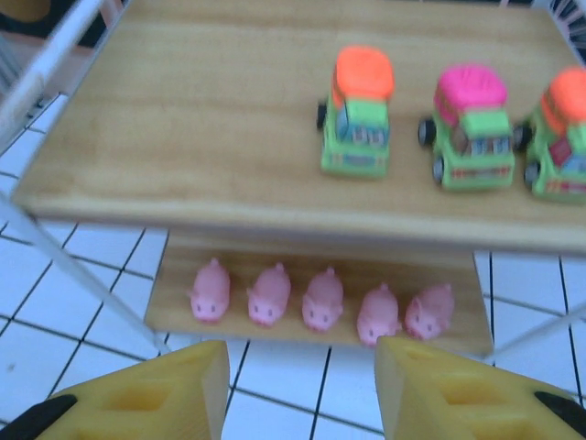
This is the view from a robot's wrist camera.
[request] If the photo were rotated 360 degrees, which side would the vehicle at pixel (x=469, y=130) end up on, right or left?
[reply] right
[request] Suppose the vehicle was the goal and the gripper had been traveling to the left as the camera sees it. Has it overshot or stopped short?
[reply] overshot
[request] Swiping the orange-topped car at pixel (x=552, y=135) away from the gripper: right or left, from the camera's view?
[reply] right
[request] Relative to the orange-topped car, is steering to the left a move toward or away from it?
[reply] away from
